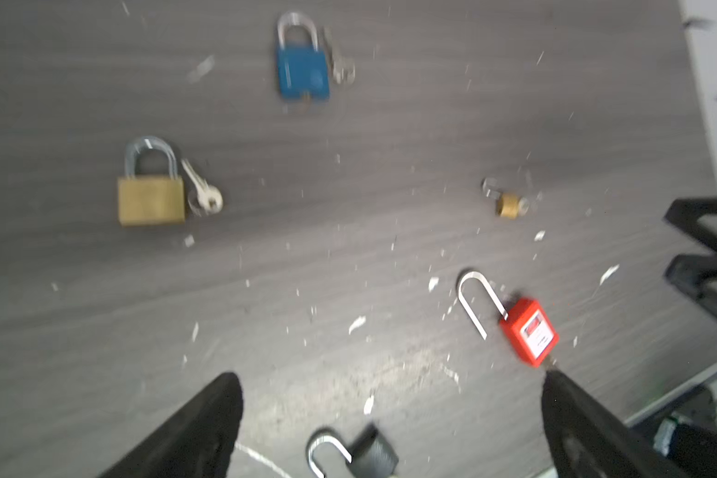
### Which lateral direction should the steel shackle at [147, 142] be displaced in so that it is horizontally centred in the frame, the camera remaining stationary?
right

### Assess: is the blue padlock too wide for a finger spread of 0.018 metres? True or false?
true

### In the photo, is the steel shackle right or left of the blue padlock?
left

